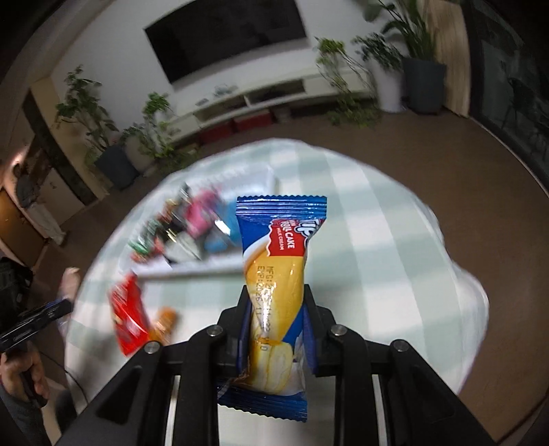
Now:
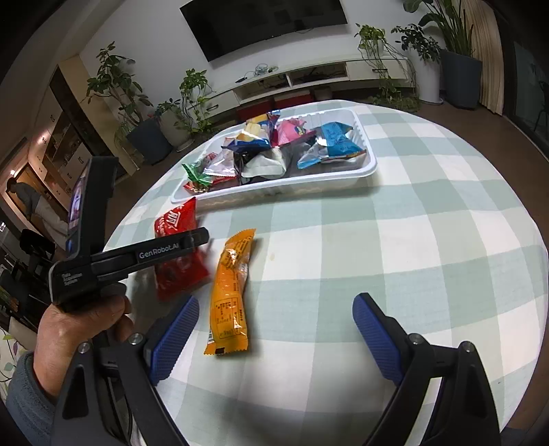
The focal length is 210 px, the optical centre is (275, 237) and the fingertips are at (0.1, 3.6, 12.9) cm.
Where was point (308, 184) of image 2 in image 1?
[213, 269]
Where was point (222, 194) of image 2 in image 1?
[151, 273]
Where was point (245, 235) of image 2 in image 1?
[165, 315]
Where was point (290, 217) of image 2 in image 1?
[199, 297]
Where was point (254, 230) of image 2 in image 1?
[172, 310]
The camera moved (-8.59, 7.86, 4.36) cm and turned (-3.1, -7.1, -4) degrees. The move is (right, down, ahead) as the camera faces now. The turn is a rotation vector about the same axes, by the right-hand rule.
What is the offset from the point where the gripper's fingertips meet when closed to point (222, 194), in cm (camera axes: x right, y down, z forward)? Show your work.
Same point in image 1: (151, 273)
Lens distortion: too large to triangulate
Depth by eye ≈ 24.4 cm
Right of the camera ≈ -6.4 cm
Down from the camera ≈ -5.1 cm
From the fingertips = (right, down, depth) - fingertips = (-6.4, -5.1, 24.4) - (0.1, 3.6, 12.9) = (-6.5, -8.7, 11.5) cm
If I closed now, would that point be between the fingertips? no
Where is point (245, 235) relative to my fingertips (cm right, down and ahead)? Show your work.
Same point in image 1: (165, 315)
Lens distortion: too large to triangulate
Depth by eye ≈ 20.3 cm
Right of the camera = (x - centre x) × depth / focal length = (245 - 275) × 20.3 / 210 = -2.9 cm
Down from the camera = (y - centre y) × depth / focal length = (235 - 237) × 20.3 / 210 = -0.2 cm
From the fingertips = (right, down, depth) - fingertips = (-2.9, -0.2, 20.3) - (0.1, 3.6, 12.9) = (-3.0, -3.8, 7.4) cm
If I closed now, would that point be between the fingertips? no
